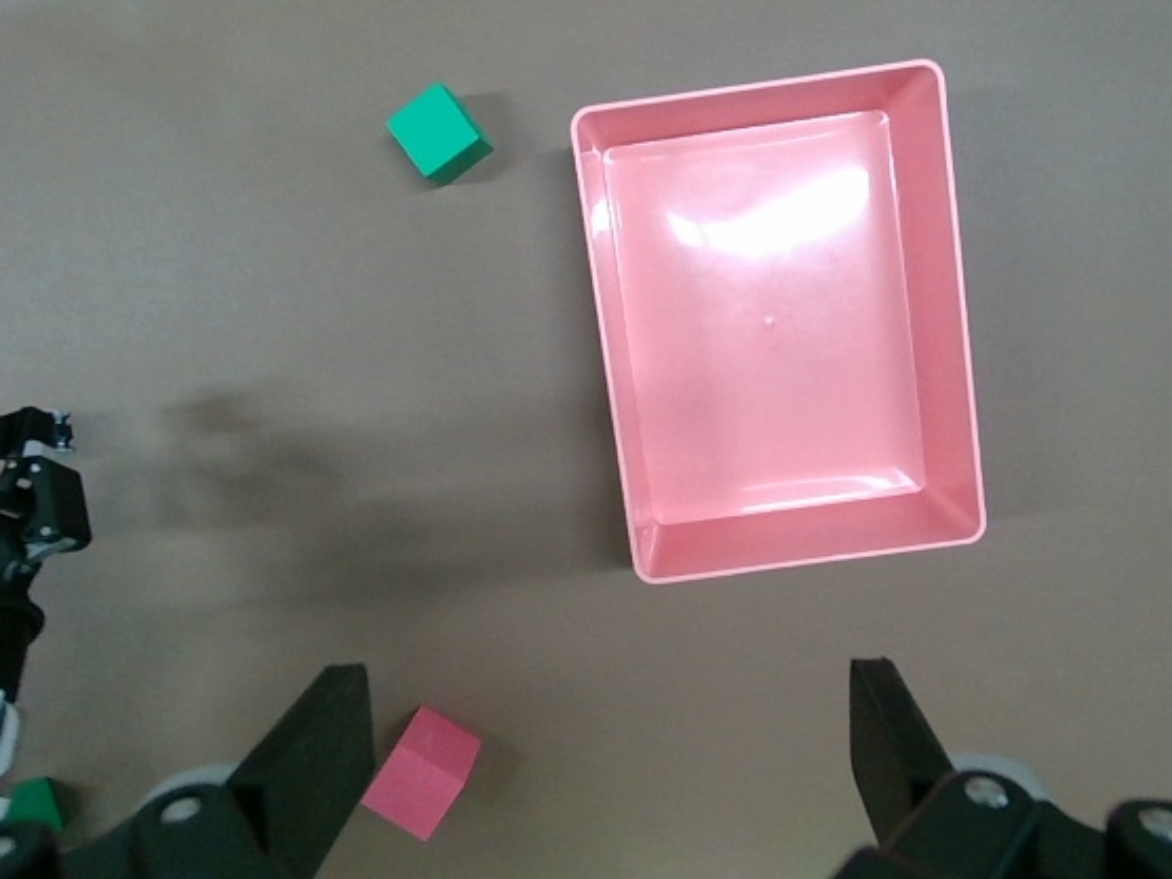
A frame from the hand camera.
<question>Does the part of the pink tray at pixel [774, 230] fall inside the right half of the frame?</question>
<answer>yes</answer>
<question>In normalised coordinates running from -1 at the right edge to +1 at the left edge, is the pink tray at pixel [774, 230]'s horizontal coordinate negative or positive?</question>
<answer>negative</answer>
